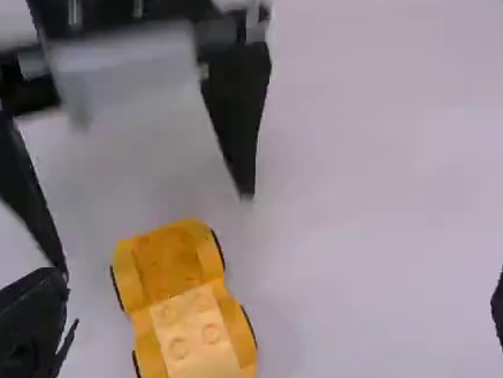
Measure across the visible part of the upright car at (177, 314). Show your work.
Real size ≈ 5.2 cm
Opposite edges: (132, 328), (233, 298)
Size in the image = √((233 - 132)² + (328 - 298)²) = 105 px
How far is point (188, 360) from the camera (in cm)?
20.9
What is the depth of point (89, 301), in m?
0.255
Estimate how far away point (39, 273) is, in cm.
8.7
